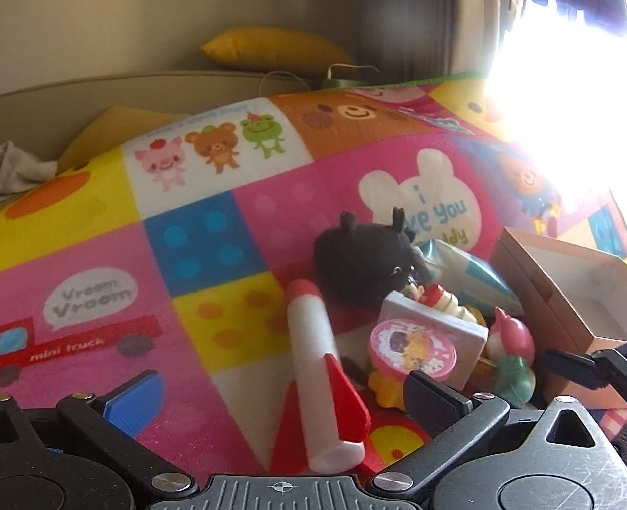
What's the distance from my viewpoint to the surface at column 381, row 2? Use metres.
Depth: 0.912 m.
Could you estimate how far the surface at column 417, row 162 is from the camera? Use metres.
0.426 m from the camera.
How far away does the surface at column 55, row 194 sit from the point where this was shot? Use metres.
0.334 m.
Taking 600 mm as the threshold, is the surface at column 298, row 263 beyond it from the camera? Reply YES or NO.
NO
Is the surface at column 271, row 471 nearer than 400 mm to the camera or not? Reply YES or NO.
YES
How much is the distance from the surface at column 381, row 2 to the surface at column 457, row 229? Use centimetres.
Approximately 86.5 cm.
